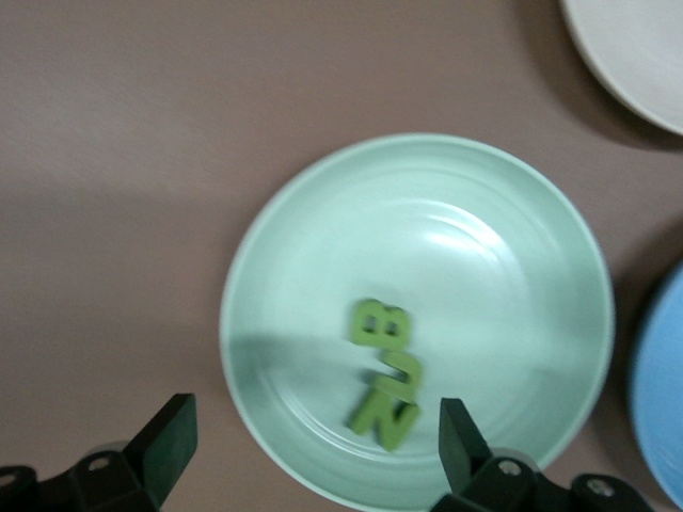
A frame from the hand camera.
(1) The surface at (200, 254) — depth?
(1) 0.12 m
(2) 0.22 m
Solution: (2) 0.22 m
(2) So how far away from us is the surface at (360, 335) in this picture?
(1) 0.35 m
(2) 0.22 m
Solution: (2) 0.22 m
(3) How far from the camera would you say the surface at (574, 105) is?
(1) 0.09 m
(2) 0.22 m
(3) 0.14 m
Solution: (2) 0.22 m
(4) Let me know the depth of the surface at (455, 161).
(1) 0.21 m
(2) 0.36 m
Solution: (1) 0.21 m
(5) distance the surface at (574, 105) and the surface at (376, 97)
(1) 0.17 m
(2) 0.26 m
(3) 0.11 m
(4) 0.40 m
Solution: (3) 0.11 m
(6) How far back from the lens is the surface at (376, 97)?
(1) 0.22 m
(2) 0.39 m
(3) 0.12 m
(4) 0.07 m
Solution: (1) 0.22 m
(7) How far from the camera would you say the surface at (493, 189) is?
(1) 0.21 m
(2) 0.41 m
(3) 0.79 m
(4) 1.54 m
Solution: (1) 0.21 m
